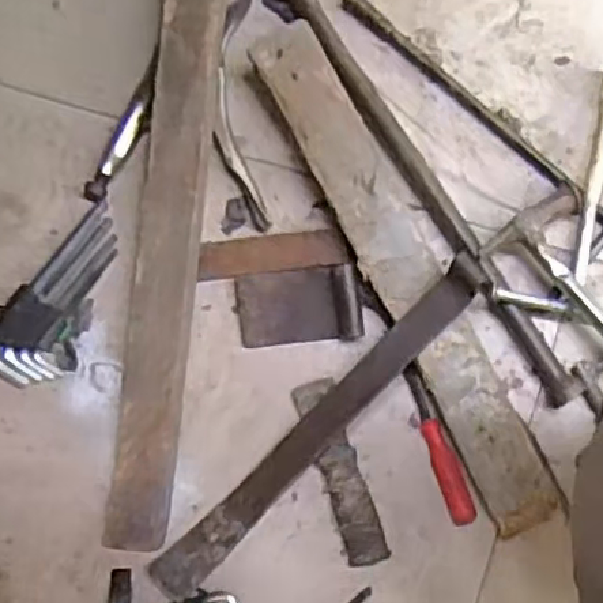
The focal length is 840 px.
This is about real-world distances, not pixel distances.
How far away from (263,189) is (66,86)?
0.201 meters

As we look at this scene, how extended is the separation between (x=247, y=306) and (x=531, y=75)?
31.6cm

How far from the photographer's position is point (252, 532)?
732 mm

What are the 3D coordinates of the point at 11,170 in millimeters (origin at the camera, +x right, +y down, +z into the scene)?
(-244, -107, 823)

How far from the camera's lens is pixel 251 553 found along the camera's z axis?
2.400 feet

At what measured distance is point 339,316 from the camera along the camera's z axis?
0.733 metres

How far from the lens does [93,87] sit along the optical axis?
2.704 feet

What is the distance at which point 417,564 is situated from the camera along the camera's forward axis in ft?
2.317

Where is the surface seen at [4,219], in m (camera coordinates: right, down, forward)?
(-0.250, -0.064, 0.816)

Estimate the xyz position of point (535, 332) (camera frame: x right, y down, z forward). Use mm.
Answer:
(199, 26, 696)

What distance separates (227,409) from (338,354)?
109 millimetres

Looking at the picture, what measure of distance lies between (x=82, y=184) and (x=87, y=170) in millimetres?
14

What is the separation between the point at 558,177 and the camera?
713 mm

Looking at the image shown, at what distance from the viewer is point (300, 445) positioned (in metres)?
0.722

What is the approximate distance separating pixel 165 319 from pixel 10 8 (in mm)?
315

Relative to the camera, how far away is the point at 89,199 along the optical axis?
80.1cm

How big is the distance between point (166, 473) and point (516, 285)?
34.2cm

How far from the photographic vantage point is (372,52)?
0.764 meters
